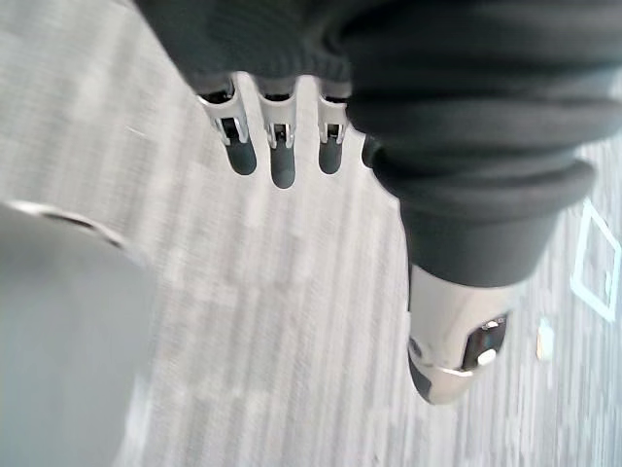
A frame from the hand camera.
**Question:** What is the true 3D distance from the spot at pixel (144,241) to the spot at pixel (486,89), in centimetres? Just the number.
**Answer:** 57.4

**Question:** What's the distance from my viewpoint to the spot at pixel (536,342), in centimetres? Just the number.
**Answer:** 110.9

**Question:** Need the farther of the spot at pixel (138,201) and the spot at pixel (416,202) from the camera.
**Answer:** spot at pixel (138,201)

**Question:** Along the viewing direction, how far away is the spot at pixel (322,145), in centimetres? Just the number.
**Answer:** 17.0

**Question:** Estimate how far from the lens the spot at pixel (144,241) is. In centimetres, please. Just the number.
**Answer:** 51.7

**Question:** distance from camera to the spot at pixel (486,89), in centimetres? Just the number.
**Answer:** 5.1

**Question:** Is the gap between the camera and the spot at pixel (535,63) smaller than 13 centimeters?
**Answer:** Yes

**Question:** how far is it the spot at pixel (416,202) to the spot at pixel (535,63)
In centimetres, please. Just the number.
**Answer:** 3.2

